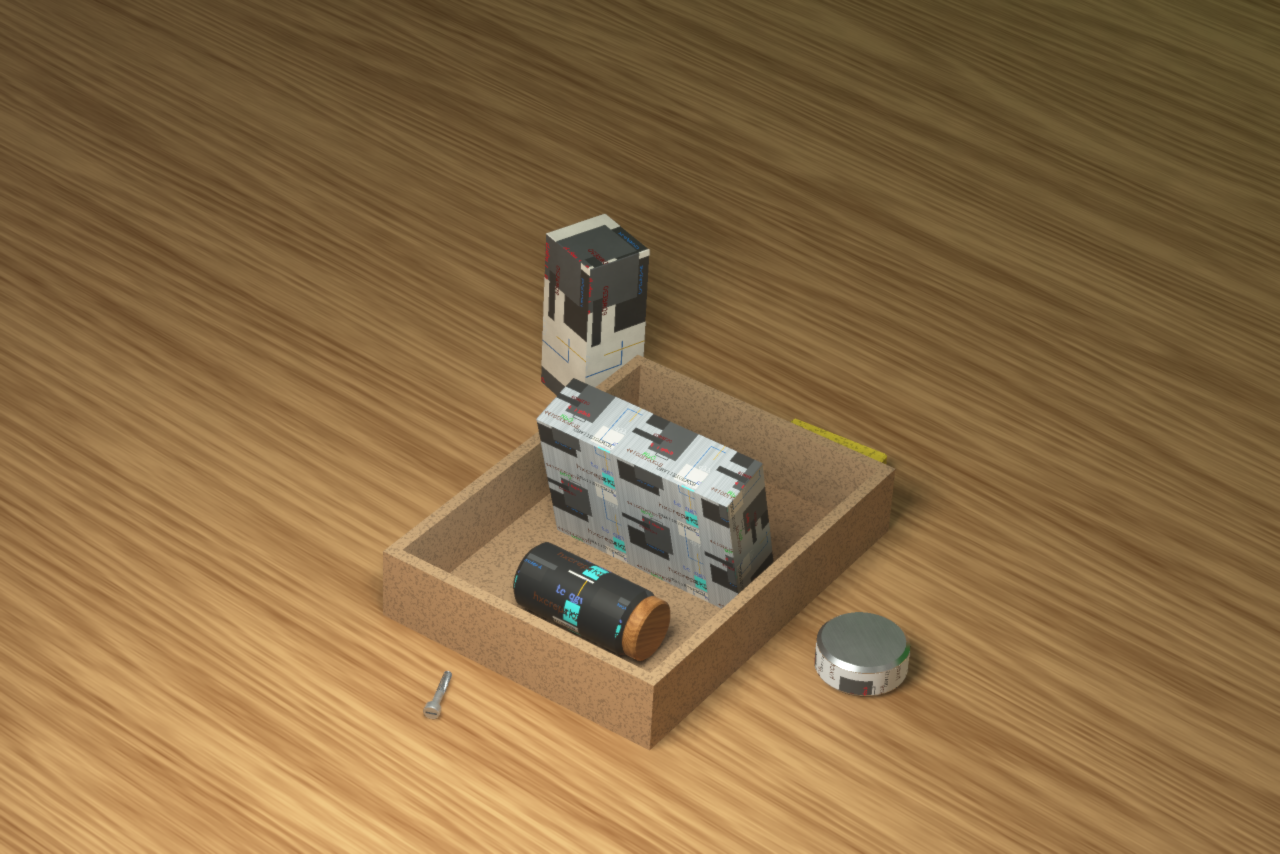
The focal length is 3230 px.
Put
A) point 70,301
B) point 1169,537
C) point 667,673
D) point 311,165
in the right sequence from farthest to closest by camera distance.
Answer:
point 311,165 > point 70,301 > point 1169,537 > point 667,673

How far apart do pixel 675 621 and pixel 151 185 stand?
91.9cm

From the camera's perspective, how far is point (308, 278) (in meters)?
3.414

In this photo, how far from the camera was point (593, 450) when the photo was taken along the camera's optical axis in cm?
294.1

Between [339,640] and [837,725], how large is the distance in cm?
46.0

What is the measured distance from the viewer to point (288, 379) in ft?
10.712

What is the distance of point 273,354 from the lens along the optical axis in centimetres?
329.9

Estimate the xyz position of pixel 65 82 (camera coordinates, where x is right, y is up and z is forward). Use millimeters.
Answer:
(-661, 397, 3717)

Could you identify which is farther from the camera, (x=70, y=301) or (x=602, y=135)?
(x=602, y=135)

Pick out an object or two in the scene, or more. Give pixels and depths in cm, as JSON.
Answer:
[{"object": "box", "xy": [655, 494], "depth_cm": 292.9}]

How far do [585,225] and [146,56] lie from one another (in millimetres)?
818

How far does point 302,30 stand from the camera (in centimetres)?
384.0

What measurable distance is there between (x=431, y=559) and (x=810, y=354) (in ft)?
1.813

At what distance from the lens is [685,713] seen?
113.13 inches

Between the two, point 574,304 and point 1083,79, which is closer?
point 574,304

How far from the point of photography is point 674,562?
2991 mm

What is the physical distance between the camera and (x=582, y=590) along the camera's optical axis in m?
2.918

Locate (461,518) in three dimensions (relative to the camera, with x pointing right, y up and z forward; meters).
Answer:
(-0.166, -0.085, 3.001)
